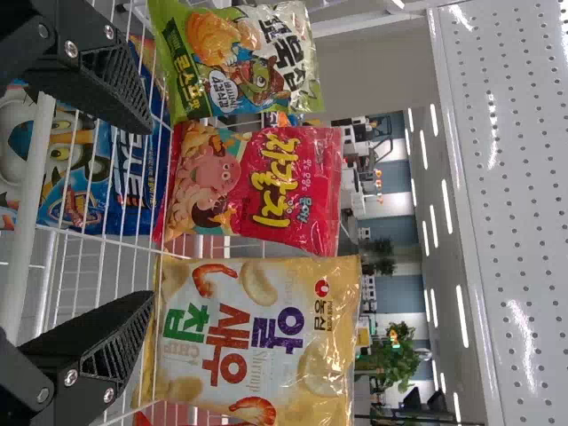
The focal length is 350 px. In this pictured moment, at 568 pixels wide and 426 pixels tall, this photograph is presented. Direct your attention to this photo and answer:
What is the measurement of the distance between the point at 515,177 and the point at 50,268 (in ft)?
2.218

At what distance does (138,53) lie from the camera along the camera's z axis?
0.457 meters

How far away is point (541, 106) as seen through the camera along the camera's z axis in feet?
1.329

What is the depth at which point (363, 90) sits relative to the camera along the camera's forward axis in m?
2.181

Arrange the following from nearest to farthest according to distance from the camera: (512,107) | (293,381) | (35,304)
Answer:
(293,381) → (512,107) → (35,304)

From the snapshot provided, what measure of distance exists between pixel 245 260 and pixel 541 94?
39.6cm

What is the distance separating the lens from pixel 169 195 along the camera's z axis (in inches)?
16.93

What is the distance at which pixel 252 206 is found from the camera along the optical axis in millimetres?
401

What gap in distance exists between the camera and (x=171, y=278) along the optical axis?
0.400 meters

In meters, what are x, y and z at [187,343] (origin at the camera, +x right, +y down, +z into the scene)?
(-0.105, 0.139, 0.363)

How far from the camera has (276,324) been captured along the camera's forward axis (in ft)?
1.153

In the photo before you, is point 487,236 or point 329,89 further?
point 329,89

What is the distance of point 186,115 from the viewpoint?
43.5cm

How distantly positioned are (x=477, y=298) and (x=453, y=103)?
0.784 feet

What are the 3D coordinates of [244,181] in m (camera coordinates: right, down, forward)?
(-0.049, -0.034, 0.400)

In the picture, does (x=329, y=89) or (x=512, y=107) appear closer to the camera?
(x=512, y=107)

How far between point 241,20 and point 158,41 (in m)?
0.109

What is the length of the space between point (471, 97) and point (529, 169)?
4.39 inches

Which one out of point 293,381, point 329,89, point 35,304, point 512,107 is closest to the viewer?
point 293,381

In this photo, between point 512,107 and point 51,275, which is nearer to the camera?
point 512,107

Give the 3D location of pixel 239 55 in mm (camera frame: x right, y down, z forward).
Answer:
(-62, -197, 441)

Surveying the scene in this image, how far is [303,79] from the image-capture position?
0.503 meters

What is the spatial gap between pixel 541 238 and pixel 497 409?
7.38 inches
